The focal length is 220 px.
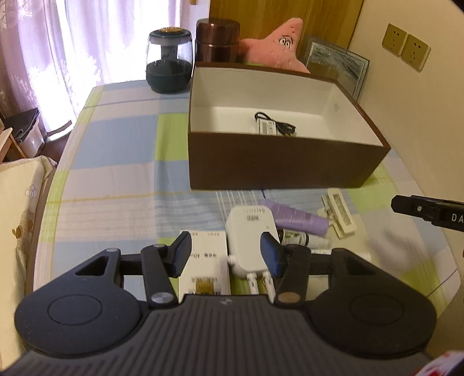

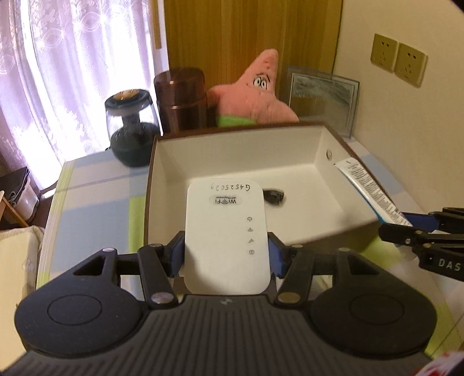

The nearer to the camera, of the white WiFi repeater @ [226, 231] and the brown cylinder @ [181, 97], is the white WiFi repeater.
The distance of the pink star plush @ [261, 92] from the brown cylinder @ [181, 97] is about 180 mm.
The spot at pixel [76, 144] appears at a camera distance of 1252 mm.
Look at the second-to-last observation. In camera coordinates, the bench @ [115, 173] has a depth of 344 mm.
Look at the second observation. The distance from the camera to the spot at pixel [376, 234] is 275 mm.
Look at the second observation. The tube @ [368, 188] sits 194 mm from the camera.
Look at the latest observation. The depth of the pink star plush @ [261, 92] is 457 mm.
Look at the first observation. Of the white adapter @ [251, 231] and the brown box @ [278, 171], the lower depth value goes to the white adapter.
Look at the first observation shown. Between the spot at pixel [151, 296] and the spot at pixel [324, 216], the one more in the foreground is the spot at pixel [151, 296].
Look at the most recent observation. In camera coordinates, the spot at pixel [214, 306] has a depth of 57 mm.
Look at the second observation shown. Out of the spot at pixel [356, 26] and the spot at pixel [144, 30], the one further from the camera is the spot at pixel [144, 30].
